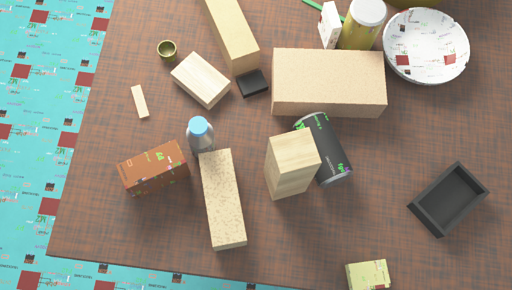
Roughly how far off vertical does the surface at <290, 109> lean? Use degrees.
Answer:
0
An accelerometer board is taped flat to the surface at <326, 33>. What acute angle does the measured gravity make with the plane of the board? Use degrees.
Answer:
0
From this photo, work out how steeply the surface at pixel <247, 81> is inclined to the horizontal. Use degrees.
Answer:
0
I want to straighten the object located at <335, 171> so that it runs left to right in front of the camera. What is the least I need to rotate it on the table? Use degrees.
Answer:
68
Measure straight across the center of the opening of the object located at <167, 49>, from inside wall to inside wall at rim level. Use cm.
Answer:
3
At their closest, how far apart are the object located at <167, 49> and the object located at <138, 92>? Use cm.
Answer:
7
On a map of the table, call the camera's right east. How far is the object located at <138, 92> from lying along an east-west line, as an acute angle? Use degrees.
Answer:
70
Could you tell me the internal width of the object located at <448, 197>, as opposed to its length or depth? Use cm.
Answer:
6
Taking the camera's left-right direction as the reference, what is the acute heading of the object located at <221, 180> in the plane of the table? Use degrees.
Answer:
79
